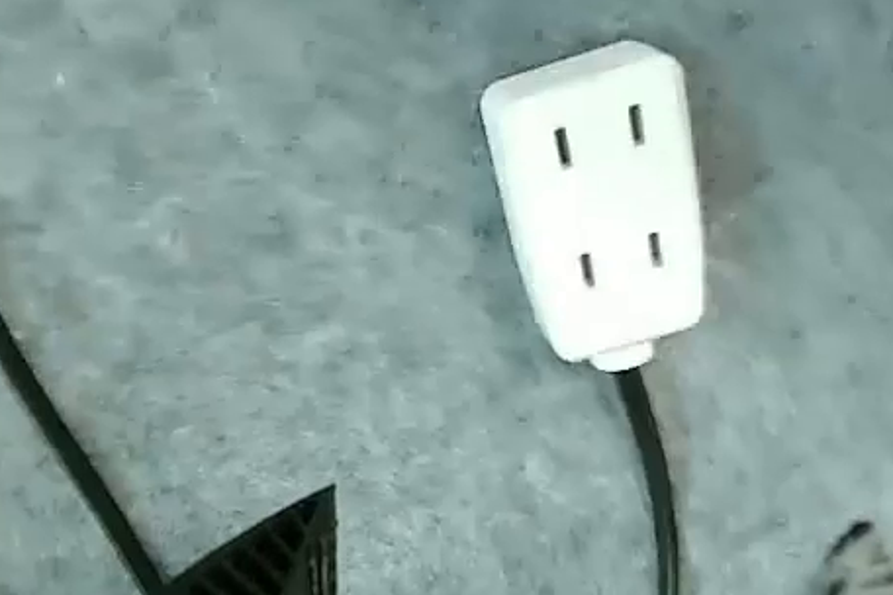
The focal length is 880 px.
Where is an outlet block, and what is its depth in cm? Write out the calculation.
Position in the image: (598, 228)
Opposite edges: (574, 58), (640, 342)
Apparent span = √((640 − 574)² + (342 − 58)²) = 292 px
Physical span ≈ 5.0 cm
Depth = focal length × physical span / apparent span = 880 × 5.0 / 292 = 15.1 cm
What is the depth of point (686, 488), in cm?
19.0
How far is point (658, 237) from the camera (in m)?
0.15
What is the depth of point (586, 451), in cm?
18.5
